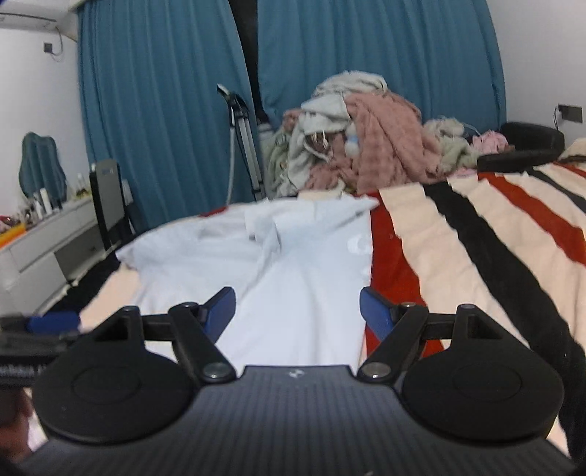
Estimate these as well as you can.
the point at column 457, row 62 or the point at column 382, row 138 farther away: the point at column 457, row 62
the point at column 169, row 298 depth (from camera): 40 cm
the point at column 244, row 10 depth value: 132 cm
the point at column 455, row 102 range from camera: 145 cm
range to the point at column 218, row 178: 172 cm
